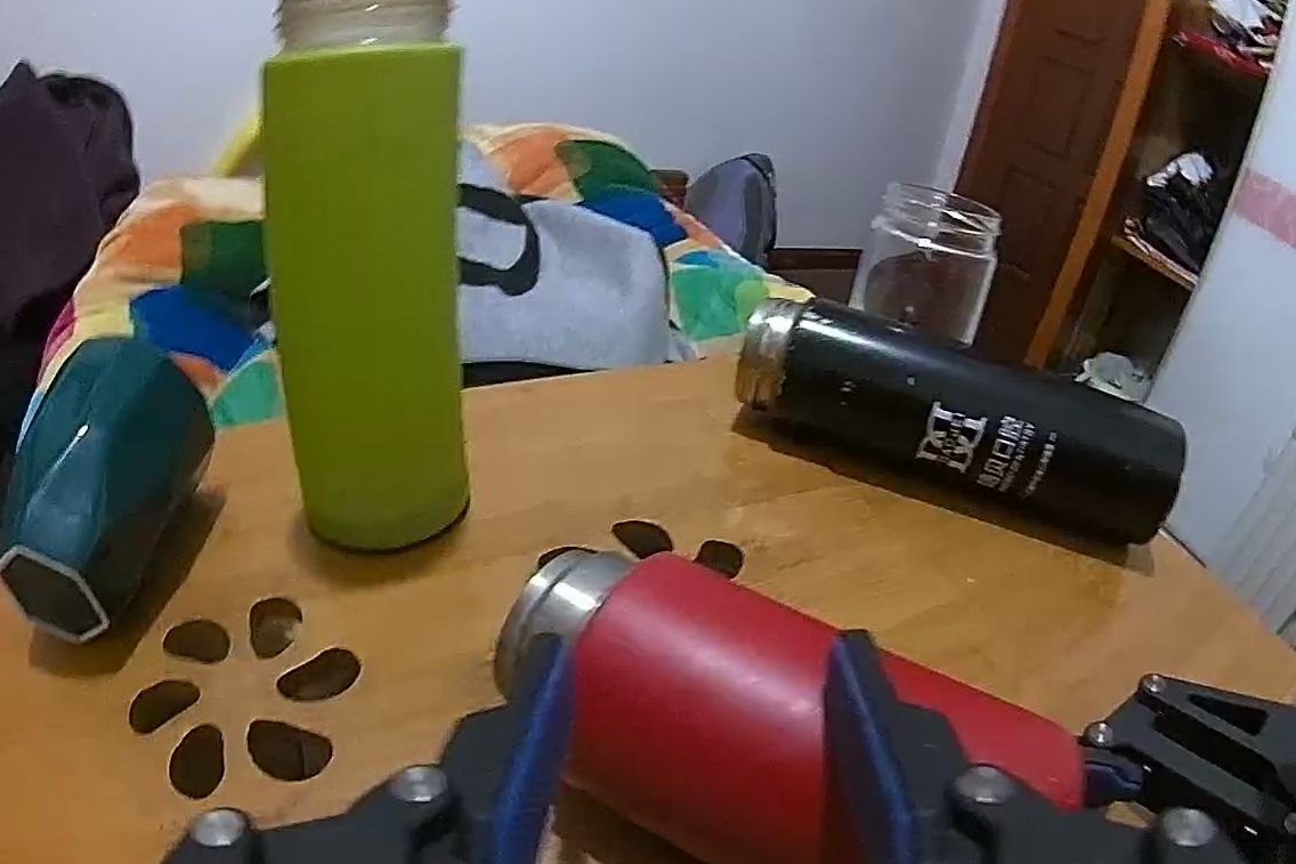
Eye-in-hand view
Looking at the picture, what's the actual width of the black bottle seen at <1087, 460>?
about 5.6 cm

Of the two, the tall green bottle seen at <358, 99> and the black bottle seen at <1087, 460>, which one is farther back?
the black bottle

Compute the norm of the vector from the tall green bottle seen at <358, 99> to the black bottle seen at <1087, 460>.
about 29.6 cm

